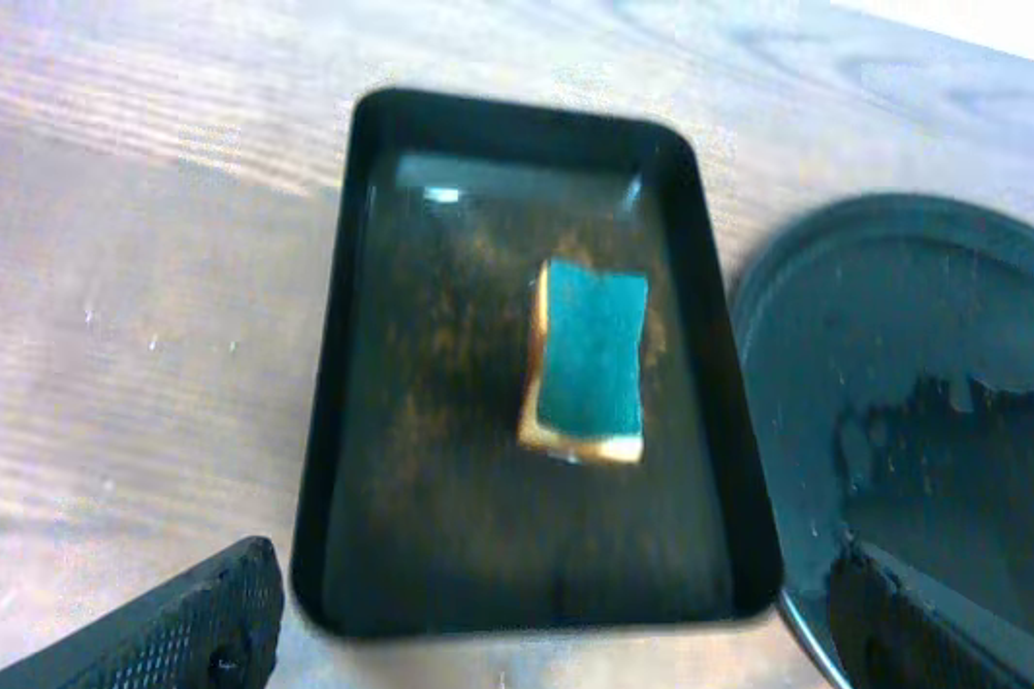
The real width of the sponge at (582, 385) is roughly 4.9 cm.
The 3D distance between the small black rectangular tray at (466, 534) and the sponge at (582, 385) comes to 8.0 cm.
